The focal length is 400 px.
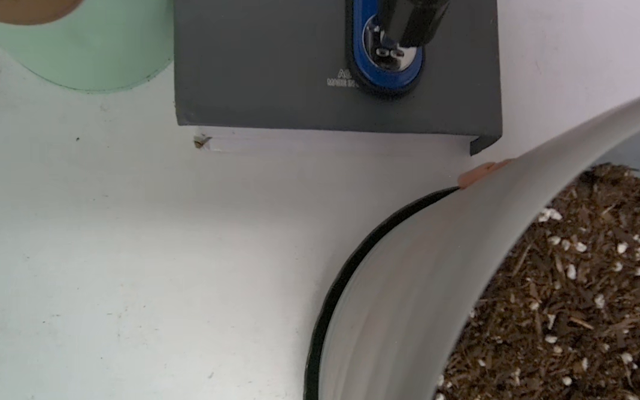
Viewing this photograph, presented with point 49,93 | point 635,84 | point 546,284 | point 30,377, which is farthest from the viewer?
point 635,84

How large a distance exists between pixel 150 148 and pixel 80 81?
44 mm

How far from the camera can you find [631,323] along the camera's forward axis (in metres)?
0.136

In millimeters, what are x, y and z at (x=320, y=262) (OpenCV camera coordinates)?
(1, 36, 241)

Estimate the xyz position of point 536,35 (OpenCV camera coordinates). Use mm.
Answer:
(151, -106, 276)

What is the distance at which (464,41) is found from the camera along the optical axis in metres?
0.225

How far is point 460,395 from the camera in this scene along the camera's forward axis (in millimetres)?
134

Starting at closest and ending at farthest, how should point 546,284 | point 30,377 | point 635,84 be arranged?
1. point 546,284
2. point 30,377
3. point 635,84

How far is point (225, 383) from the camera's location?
227 millimetres

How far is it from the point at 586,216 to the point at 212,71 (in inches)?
7.01

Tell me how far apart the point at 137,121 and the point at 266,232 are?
92 millimetres

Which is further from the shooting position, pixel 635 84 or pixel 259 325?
pixel 635 84

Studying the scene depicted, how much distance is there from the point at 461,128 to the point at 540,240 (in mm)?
91

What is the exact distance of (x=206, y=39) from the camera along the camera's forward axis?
0.699ft

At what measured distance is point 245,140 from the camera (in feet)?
0.819

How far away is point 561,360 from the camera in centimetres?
13.6

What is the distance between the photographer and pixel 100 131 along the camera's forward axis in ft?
0.805

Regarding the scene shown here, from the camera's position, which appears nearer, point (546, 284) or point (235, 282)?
point (546, 284)

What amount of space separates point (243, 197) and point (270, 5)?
0.096 metres

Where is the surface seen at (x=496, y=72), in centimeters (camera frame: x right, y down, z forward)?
(10.0, -6.6, 22.5)

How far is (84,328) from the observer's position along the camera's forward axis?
0.228 meters

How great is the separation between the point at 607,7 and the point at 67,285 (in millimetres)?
388

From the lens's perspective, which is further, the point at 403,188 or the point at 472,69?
the point at 403,188
